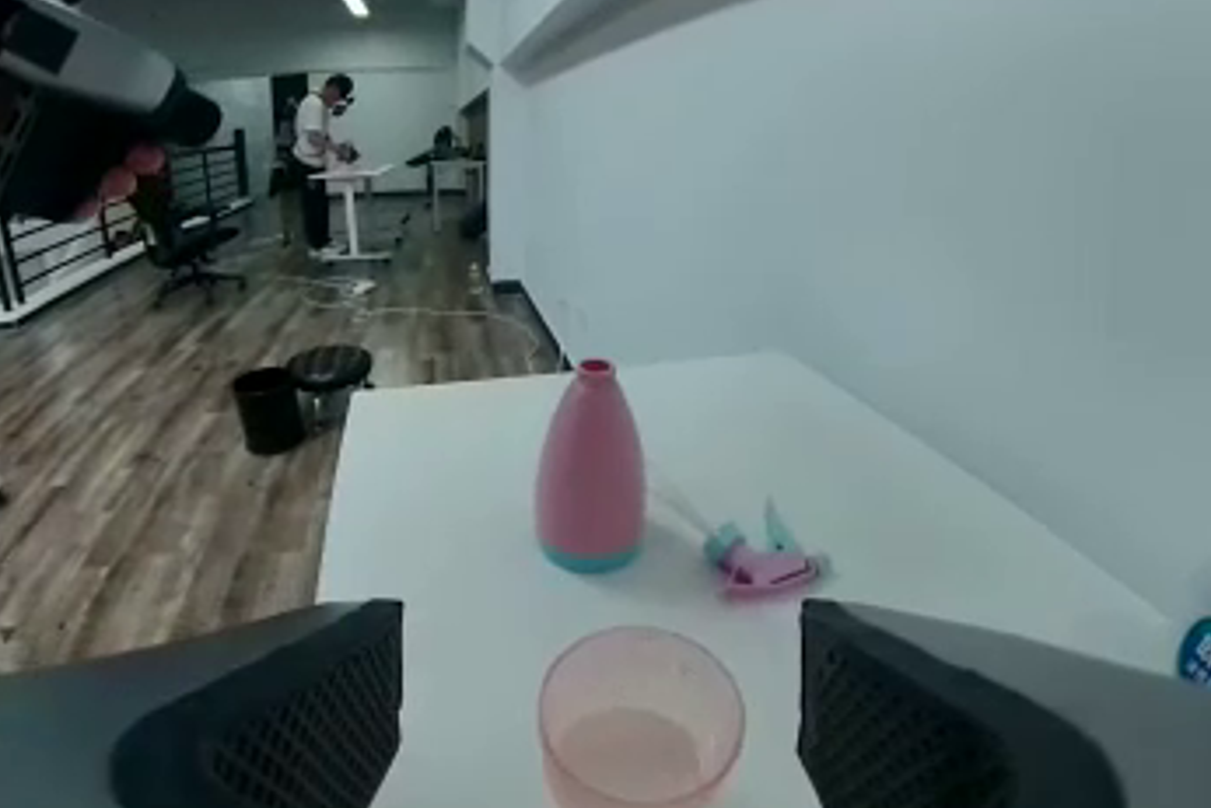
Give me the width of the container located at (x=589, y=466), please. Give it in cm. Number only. 6.9
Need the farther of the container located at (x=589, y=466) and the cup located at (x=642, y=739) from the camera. container
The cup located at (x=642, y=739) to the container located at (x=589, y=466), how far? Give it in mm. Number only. 167
